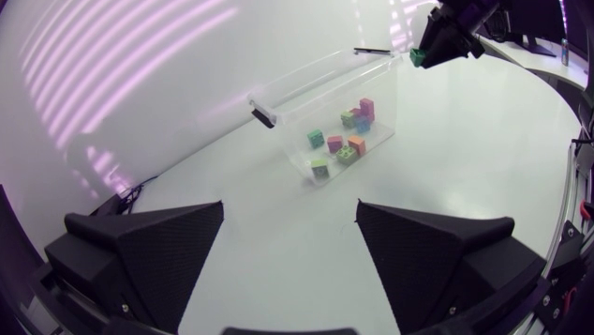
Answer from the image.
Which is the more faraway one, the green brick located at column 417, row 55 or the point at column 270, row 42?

the point at column 270, row 42

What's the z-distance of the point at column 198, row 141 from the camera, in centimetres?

around 72.2 cm

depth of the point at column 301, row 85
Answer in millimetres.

around 451 mm

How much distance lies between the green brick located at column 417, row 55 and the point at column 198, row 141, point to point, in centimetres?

around 72.8 cm

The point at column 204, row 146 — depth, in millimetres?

around 746 mm

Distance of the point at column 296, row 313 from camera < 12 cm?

no

